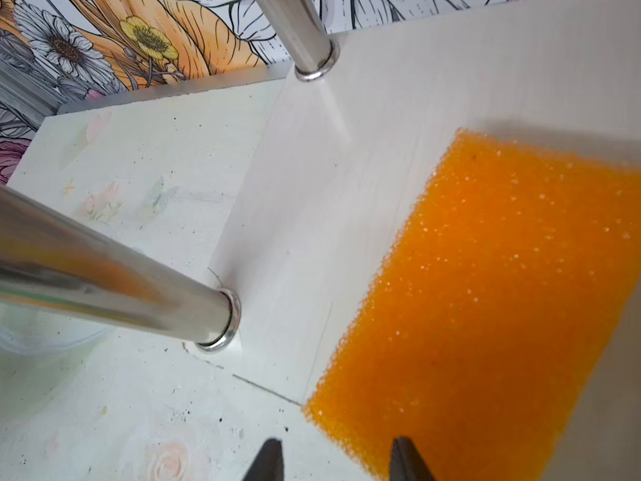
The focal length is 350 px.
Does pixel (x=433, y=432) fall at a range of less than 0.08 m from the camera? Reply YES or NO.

NO.

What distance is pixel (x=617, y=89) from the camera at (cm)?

13.5 cm.

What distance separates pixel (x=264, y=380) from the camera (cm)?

15.7 cm.

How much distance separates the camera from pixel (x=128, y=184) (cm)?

41.2 cm.

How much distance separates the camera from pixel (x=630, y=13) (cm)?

14.5 cm.

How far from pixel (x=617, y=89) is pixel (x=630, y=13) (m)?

0.037 m.

